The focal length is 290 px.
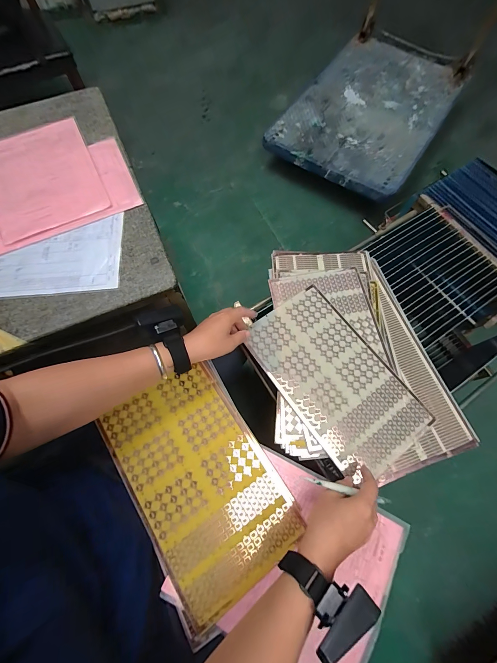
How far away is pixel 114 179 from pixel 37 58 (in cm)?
70.9

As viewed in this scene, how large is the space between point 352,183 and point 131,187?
86.2cm

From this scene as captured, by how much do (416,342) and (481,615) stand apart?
2.724 feet

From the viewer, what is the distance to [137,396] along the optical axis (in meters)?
0.46

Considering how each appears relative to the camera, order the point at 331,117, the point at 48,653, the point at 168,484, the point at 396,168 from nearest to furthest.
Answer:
the point at 48,653
the point at 168,484
the point at 396,168
the point at 331,117

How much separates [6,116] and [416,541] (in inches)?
59.44

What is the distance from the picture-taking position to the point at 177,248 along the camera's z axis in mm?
1160

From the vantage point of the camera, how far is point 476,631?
2.452ft

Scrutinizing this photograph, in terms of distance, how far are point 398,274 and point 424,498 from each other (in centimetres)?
70.3

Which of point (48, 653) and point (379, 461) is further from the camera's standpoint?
point (379, 461)

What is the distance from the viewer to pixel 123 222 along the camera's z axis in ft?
1.87

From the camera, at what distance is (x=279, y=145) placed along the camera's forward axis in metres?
1.15

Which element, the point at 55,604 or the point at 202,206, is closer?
the point at 55,604

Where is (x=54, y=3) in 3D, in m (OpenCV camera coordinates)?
(-1.045, -1.770, 1.550)

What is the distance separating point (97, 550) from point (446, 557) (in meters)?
0.96

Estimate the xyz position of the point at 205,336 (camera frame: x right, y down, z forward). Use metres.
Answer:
(-0.063, 0.007, 0.422)

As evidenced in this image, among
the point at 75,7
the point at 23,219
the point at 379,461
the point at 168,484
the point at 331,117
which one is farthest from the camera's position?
the point at 75,7

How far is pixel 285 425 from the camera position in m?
0.48

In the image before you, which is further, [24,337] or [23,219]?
[23,219]

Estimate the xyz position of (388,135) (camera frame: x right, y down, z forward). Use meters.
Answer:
(0.569, -0.799, 1.171)

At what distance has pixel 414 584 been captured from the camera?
0.79 m

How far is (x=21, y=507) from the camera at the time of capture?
249 millimetres

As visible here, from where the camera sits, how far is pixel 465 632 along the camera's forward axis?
2.462 feet
